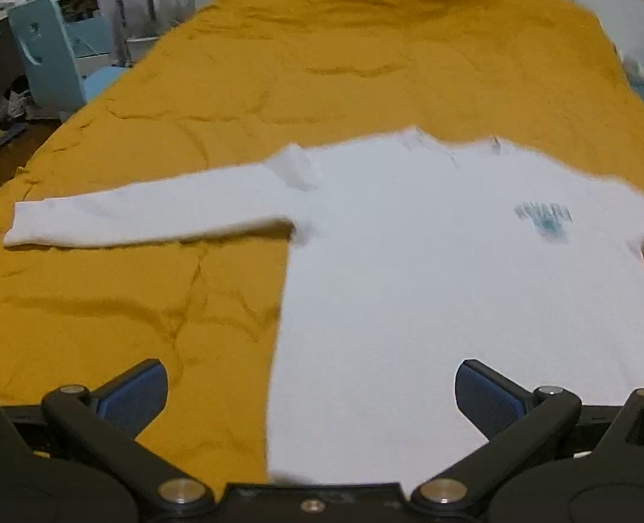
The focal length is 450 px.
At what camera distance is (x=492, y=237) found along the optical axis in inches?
22.19

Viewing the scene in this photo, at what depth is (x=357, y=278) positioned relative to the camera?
50.3cm

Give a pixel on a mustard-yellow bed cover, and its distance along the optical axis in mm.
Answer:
(124, 320), 435 mm

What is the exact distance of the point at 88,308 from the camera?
0.44m

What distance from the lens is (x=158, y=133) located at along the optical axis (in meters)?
0.77

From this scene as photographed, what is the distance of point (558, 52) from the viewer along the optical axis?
1.26 meters

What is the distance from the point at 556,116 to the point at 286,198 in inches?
27.50

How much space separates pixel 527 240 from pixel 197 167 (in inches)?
20.15

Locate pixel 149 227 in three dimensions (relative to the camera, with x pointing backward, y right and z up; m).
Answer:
(-0.557, -0.227, 0.045)

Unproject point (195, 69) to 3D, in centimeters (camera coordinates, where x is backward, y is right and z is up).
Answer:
(-102.6, -32.1, 49.0)

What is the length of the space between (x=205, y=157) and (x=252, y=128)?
0.13 m

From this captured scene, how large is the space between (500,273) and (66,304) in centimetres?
50.6

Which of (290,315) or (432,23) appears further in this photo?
(432,23)

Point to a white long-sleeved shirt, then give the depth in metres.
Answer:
[423, 284], 0.493 metres

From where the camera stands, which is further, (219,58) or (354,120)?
(219,58)

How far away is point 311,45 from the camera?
1.21m

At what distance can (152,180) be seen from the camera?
0.65m

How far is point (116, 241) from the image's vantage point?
534 mm

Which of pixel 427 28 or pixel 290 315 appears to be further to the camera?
pixel 427 28
